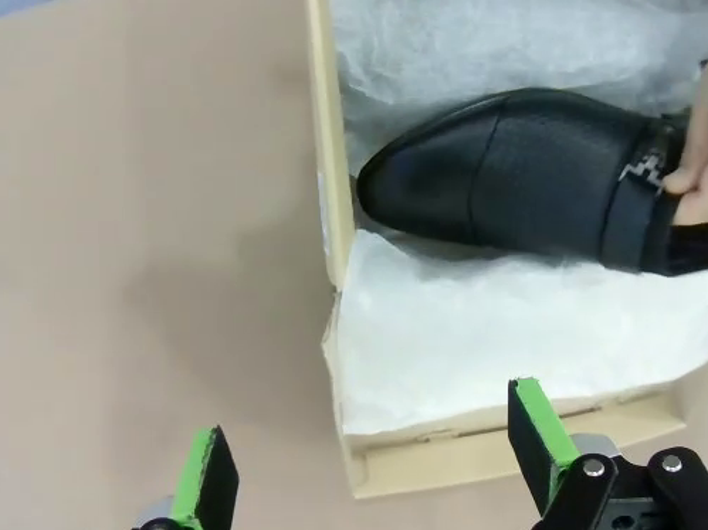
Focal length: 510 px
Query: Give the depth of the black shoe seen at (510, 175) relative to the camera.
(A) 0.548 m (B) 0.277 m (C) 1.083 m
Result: B
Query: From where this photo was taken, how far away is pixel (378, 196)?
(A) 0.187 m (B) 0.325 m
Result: B
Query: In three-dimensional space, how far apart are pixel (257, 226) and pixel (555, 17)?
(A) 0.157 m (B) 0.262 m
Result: B
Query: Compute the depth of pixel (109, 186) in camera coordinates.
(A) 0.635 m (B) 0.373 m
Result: B
